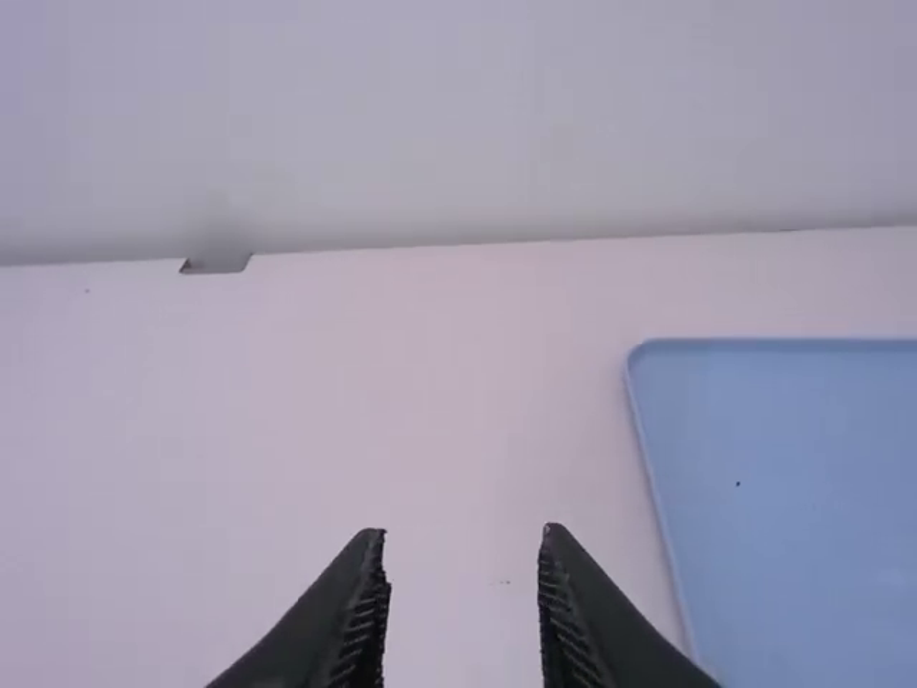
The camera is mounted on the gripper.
camera range to the blue tray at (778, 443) (cm) = 35.7
lateral correction for the blue tray = right
